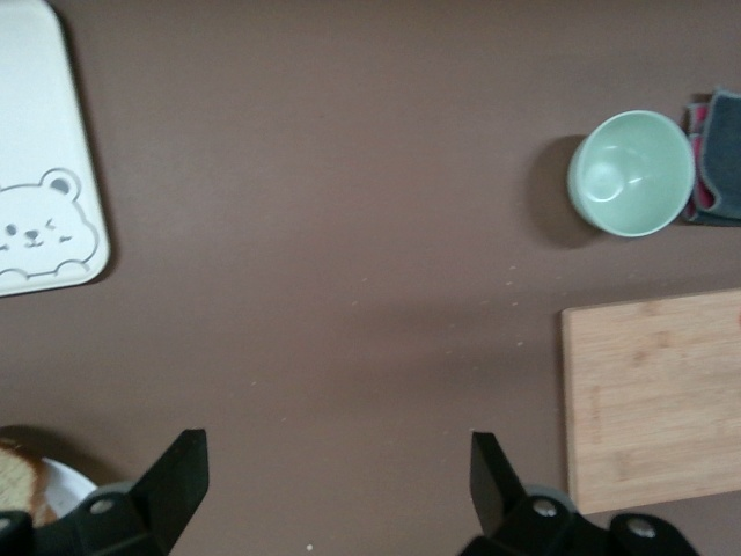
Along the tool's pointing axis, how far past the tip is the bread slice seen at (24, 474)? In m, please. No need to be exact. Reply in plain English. Depth-wise, along the approach, the bread slice seen at (24, 474) lies in front of the fingers by 0.23 meters.
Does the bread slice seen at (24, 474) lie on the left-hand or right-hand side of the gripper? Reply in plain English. Relative to the gripper, the bread slice seen at (24, 474) is on the left.
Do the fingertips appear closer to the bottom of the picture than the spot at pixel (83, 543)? No.
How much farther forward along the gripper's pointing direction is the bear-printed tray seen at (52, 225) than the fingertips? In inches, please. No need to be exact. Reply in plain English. The fingertips would draw level with the bear-printed tray seen at (52, 225) after a forward move of 11 inches.
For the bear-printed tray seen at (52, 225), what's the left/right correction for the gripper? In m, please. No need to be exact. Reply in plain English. In the left-right direction, the bear-printed tray seen at (52, 225) is displaced from the claw by 0.30 meters to the left.
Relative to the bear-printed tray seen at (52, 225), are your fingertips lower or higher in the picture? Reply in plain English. In the picture, the fingertips appear lower than the bear-printed tray seen at (52, 225).
